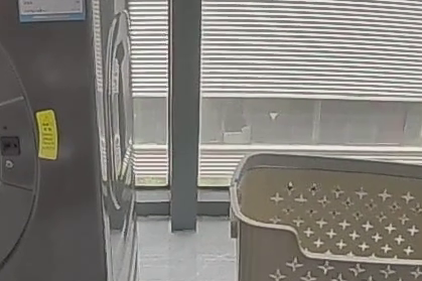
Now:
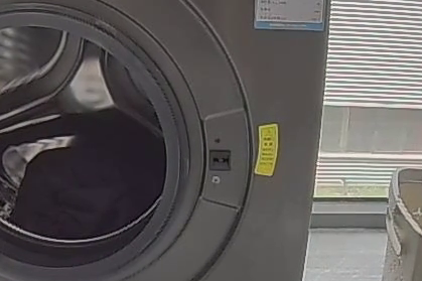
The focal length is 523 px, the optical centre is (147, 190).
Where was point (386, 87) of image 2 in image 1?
[283, 74]
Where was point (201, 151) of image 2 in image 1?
out of view
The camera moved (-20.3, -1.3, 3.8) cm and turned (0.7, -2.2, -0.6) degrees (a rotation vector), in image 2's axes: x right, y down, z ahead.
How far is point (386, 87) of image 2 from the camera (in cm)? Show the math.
Match in image 1: (283, 74)
Lens distortion: too large to triangulate
Depth by eye ≈ 121.8 cm
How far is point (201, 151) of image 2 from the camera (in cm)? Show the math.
Match in image 1: out of view, so can't triangulate
Depth by eye ≈ 53.5 cm
